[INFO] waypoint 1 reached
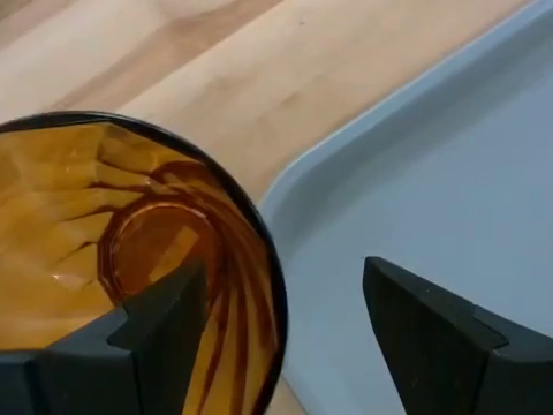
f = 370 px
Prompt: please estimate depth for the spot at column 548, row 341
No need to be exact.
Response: 6 centimetres.

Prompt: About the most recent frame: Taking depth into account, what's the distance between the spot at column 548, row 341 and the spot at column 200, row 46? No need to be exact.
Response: 18 centimetres.

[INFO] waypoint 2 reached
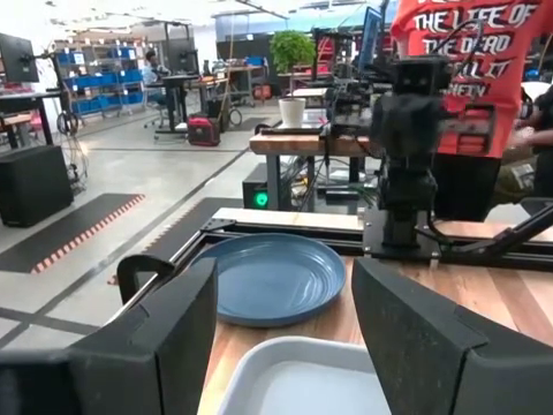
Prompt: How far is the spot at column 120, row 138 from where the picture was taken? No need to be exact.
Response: 552 centimetres.

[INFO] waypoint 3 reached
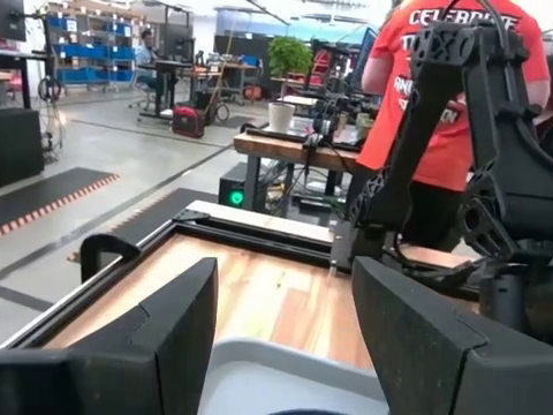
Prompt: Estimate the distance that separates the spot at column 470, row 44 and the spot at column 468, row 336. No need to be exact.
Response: 41 centimetres.

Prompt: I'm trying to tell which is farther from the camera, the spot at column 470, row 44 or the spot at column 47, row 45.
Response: The spot at column 47, row 45.

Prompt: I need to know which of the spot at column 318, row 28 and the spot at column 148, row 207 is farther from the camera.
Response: The spot at column 318, row 28.

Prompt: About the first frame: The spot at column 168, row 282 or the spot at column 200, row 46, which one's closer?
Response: The spot at column 168, row 282.

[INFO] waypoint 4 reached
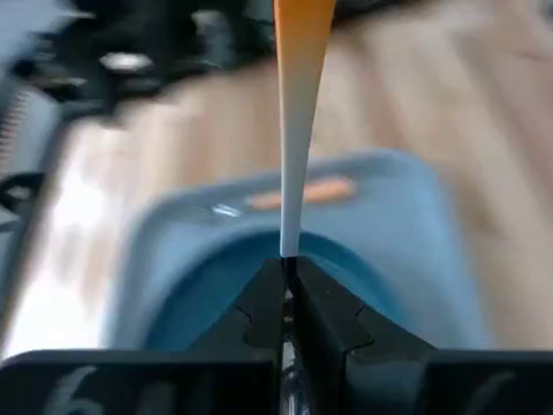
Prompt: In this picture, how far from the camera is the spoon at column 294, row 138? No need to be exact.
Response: 9 centimetres.

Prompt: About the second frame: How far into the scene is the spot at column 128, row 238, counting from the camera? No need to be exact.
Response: 262 centimetres.

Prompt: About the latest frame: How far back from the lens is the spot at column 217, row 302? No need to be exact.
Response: 38 centimetres.

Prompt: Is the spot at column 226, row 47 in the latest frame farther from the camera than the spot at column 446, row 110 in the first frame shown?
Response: Yes.

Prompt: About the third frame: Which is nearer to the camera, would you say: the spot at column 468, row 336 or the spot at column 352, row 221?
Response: The spot at column 468, row 336.

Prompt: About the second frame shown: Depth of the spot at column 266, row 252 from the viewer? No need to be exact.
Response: 69 centimetres.

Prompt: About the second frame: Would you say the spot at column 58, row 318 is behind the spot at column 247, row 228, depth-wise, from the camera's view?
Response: Yes.

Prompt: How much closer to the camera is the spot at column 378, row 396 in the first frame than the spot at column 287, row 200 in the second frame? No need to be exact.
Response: 197 centimetres.

